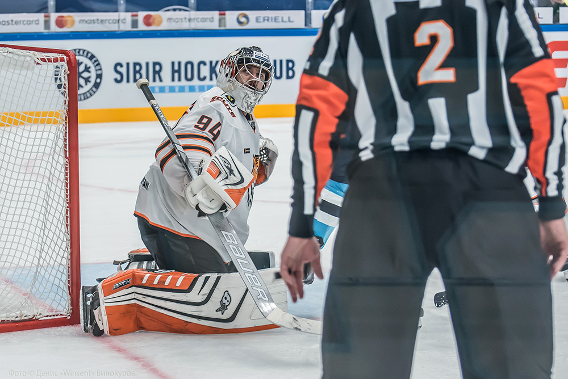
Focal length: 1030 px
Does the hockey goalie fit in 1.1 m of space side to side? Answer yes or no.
Yes.

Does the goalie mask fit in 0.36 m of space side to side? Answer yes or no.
Yes.

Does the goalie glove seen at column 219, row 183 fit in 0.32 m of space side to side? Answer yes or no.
Yes.

